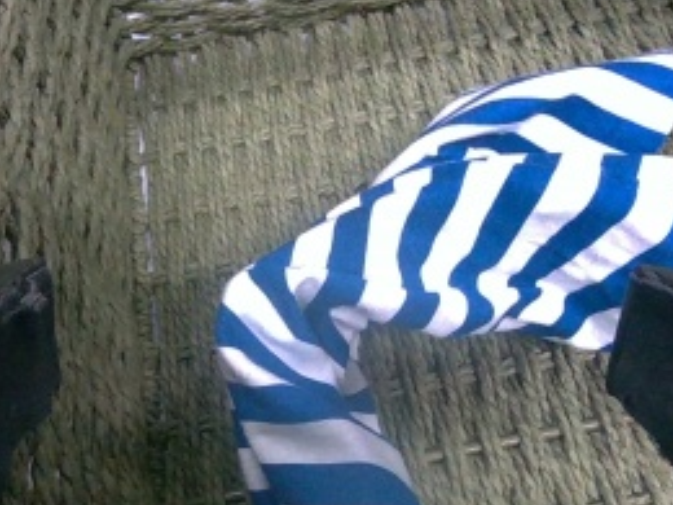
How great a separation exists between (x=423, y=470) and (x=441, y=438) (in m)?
0.011

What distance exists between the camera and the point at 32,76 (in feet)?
0.428

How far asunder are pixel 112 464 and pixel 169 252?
8.6cm

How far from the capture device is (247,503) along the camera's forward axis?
0.560 feet

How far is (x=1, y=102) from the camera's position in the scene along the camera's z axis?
111 millimetres

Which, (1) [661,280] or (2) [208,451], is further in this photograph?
(2) [208,451]

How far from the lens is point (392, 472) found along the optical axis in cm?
12.0

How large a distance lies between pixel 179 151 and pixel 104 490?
0.443ft

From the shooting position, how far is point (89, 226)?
0.507ft

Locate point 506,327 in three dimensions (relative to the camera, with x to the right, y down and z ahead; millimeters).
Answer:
(48, 22, 166)

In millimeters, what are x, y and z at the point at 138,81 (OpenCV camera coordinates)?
(-87, -75, 239)

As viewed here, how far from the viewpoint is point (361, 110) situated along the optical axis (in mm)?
229

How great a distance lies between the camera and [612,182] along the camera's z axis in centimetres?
14.1

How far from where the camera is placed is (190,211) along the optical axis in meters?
0.212

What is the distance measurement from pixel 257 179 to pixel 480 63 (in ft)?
0.336

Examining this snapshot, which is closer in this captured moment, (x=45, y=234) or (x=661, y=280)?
(x=661, y=280)

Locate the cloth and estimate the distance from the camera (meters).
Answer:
(506, 236), 0.145 meters

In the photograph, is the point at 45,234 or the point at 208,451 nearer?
the point at 45,234
